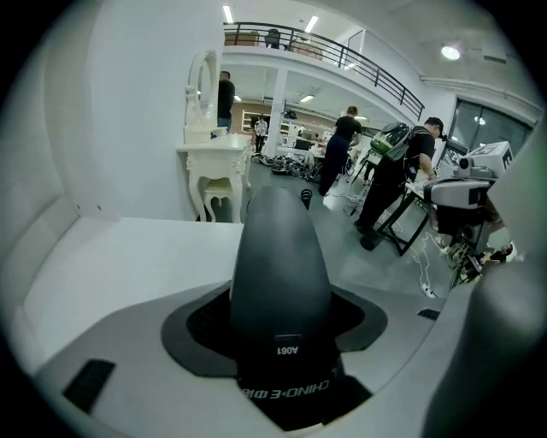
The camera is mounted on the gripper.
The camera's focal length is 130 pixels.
Verify: the handset @ (278,266) has smaller depth from the camera than the surface at (308,139).
yes

Tell me the distance from the viewpoint to the surface at (344,211).
5.8 feet

Depth reading at the surface at (320,164)?
7.9 feet

Distance from the surface at (230,138) to the handset @ (278,266)?
4.3 feet

The surface at (176,273) closer than the surface at (230,138)?
yes

What is the direct line distance between the surface at (320,164) and the surface at (176,273)?
9.1 feet

what depth is the surface at (221,221) at
4.1 feet

